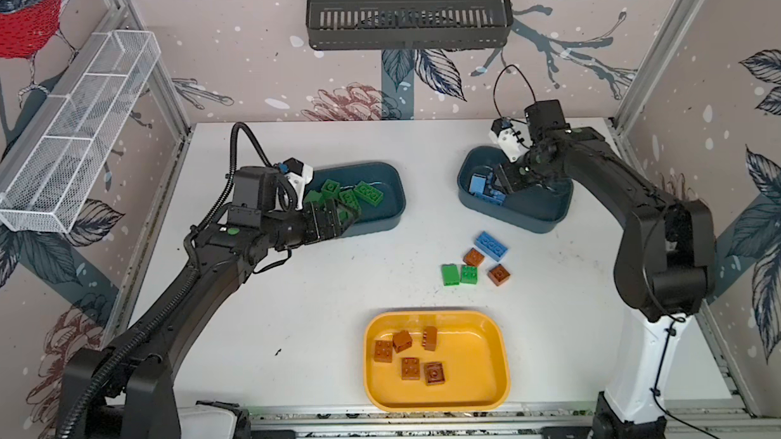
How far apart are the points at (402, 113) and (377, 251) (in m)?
0.44
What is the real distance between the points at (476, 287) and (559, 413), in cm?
25.9
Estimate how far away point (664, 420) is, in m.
0.64
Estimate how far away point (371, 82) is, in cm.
120.6
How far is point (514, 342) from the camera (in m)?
0.87
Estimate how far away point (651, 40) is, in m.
1.10
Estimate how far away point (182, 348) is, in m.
0.48
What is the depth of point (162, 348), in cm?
44.6
